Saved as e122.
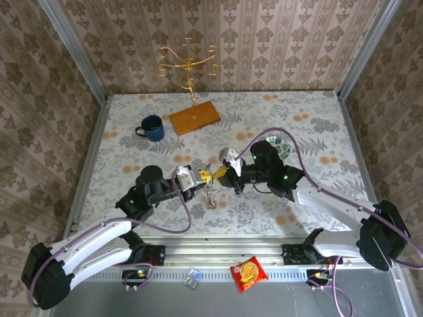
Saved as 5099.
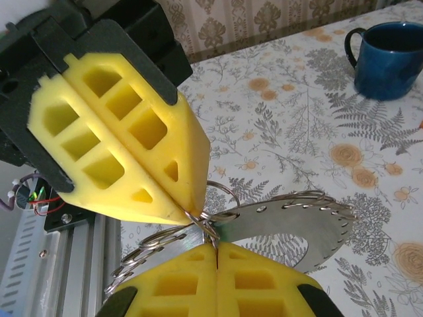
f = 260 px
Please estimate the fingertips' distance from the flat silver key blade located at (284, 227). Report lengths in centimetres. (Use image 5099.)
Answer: 4.8 centimetres
